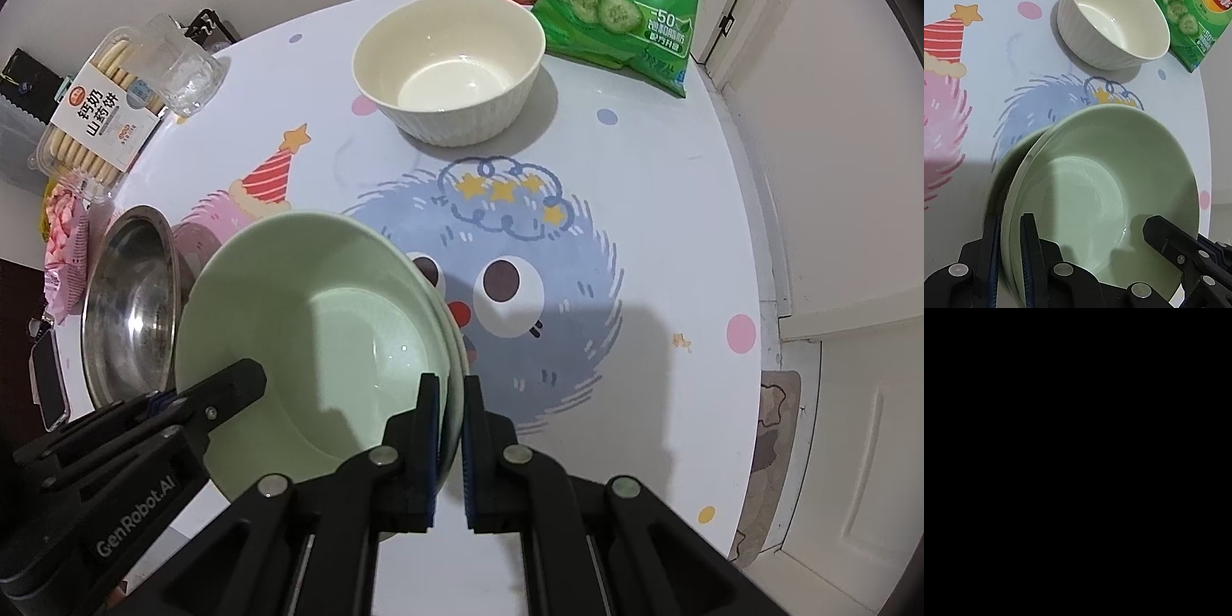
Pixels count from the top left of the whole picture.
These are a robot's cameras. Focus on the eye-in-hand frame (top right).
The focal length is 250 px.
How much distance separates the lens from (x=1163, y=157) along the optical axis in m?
0.146

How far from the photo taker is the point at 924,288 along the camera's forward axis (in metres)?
0.057

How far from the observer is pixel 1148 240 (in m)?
0.154

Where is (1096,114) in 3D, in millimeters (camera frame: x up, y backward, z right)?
(19, -122, 9)

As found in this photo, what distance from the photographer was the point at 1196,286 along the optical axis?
9.0cm

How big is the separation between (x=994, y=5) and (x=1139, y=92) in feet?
0.570

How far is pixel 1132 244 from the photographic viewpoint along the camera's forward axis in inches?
6.51

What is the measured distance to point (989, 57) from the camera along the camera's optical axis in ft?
0.623

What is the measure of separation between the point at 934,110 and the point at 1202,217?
0.327 metres

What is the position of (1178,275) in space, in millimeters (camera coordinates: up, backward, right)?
(-70, -131, 65)

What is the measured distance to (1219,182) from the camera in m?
1.008

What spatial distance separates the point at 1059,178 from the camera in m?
0.155

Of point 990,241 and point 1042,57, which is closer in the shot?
point 990,241

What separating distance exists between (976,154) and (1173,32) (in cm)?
26.9

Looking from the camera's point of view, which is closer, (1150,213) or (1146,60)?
(1150,213)

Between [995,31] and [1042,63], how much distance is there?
52 millimetres

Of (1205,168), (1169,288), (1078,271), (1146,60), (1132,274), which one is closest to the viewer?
(1078,271)

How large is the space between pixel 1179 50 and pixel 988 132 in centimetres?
27.1

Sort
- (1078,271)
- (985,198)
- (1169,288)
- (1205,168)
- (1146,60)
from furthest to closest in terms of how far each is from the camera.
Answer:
1. (1205,168)
2. (1146,60)
3. (985,198)
4. (1169,288)
5. (1078,271)

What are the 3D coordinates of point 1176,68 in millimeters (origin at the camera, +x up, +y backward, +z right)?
(113, -315, 142)

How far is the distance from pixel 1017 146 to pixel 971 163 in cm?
3.6

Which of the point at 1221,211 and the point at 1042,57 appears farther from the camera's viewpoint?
the point at 1221,211

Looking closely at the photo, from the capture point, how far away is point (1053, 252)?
90 mm
